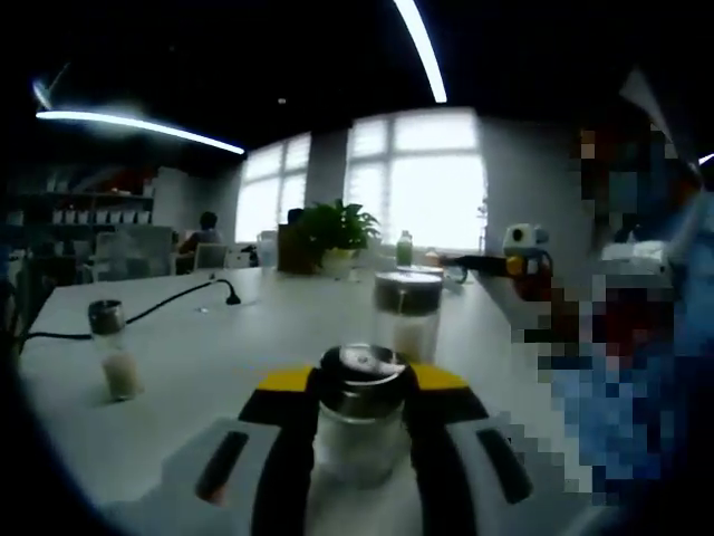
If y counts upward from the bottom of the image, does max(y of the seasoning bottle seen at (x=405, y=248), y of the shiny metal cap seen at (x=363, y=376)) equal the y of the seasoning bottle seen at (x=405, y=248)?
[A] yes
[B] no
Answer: A
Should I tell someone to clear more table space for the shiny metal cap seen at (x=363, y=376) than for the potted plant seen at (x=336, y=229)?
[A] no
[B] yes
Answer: A
